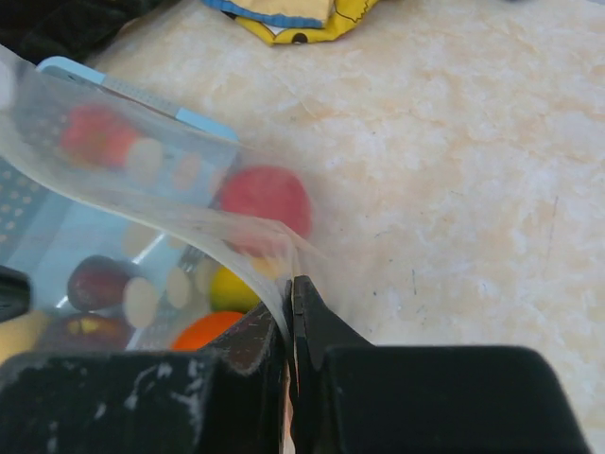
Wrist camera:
1. Tell me the distance from the camera to the surface at (508, 315).
(A) 98 cm (B) 34 cm (C) 20 cm (D) 58 cm
(B)
2. Using depth, how far is the surface at (444, 296) from the surface at (452, 171)?
(A) 7 cm (B) 13 cm (C) 22 cm
(B)
3. So how far away from us is the surface at (452, 171) in this picture?
(A) 37 cm (B) 70 cm
(A)
4. How far away from the viewer does the surface at (444, 296) sit?
(A) 35 cm (B) 14 cm (C) 22 cm
(A)
5. Which is at a greater distance from the camera, the surface at (447, 337) or the surface at (329, 312)?
(A) the surface at (447, 337) (B) the surface at (329, 312)
(A)
